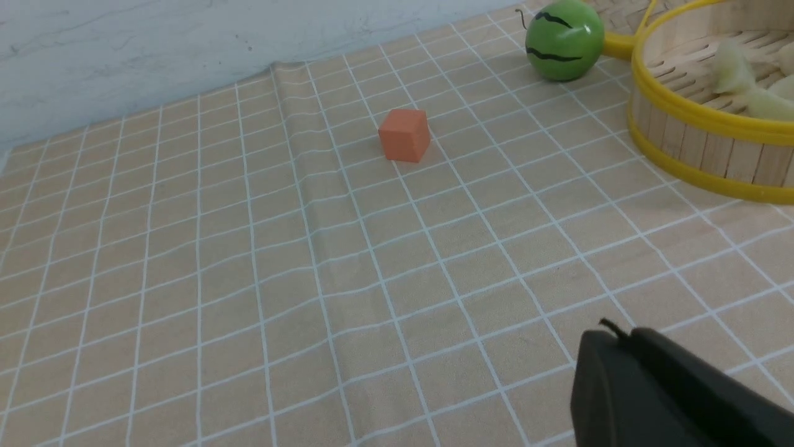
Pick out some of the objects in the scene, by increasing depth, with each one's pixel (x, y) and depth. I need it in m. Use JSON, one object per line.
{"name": "round wicker basket", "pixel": [703, 138], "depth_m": 0.409}
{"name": "pale green vegetable", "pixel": [762, 103], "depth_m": 0.423}
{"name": "pale green vegetable", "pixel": [734, 74], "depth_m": 0.459}
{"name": "orange cube", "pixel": [404, 135], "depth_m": 0.510}

